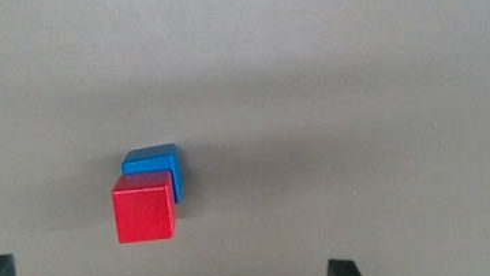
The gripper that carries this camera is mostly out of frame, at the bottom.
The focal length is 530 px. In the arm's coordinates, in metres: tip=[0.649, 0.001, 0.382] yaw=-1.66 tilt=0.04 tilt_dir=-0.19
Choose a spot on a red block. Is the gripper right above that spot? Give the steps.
Red block: pixel (145, 212)
Where the gripper would land: (195, 106)
Error right in the picture ≈ -0.043 m
Error up in the picture ≈ -0.080 m
Picture right, in the arm's axes = (cos(yaw), sin(yaw)) = (cos(-1.66), sin(-1.66)) = (-0.089, -0.996)
Picture up, in the arm's axes = (-sin(yaw), cos(yaw)) = (0.996, -0.089)
Move = error right × picture right + error up × picture up = -0.043 × (-0.089, -0.996) + (-0.080) × (0.996, -0.089) = (-0.076, 0.050) m
New position = tip + move = (0.649, 0.001) + (-0.076, 0.050) = (0.573, 0.051) m
Length of the move = √((-0.076)² + 0.050²) = 0.091 m
Lined up (within 0.02 m)? 0.091 ≥ 0.02, so no
